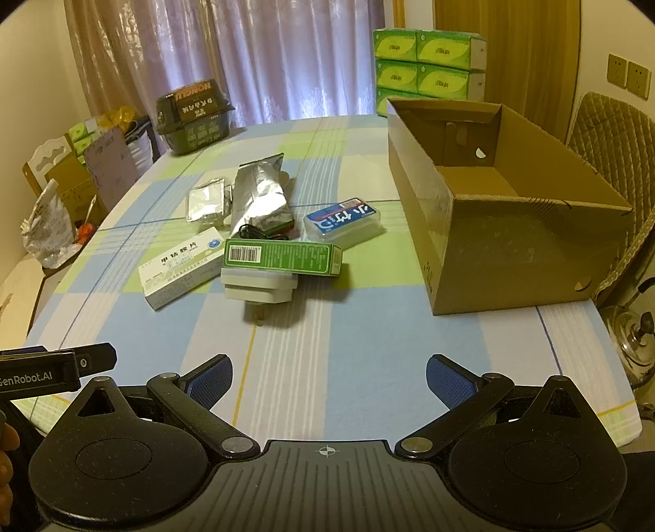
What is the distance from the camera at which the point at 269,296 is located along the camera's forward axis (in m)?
0.26

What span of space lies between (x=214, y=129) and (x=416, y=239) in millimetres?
620

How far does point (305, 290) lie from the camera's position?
1.049ft

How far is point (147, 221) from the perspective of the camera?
47.3 cm

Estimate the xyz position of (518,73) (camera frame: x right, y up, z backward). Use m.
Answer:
(0.538, 0.588, -0.579)

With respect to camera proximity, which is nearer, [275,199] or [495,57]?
[275,199]

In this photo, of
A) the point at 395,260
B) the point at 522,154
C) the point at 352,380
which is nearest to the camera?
the point at 352,380

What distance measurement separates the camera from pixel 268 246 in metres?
0.29

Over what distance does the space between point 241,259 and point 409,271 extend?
0.581 ft

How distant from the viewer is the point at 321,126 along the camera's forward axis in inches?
27.24

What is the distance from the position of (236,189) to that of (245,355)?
0.837 ft

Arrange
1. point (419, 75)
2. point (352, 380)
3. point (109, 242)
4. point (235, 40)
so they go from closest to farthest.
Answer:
point (352, 380) < point (109, 242) < point (419, 75) < point (235, 40)

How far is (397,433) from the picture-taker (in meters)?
0.21

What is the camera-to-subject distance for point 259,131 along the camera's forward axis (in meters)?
0.72

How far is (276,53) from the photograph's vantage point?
1224mm

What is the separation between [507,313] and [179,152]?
2.549 ft

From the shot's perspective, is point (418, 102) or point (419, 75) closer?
point (418, 102)

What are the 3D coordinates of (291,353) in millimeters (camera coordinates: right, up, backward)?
(-32, -63, -268)

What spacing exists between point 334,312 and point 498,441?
0.805 ft

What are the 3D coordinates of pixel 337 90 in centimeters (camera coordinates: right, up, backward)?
(5.5, 100.5, -136.8)

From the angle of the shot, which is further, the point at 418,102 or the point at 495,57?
the point at 495,57

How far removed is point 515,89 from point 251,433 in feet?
3.23

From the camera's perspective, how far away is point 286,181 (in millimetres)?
491
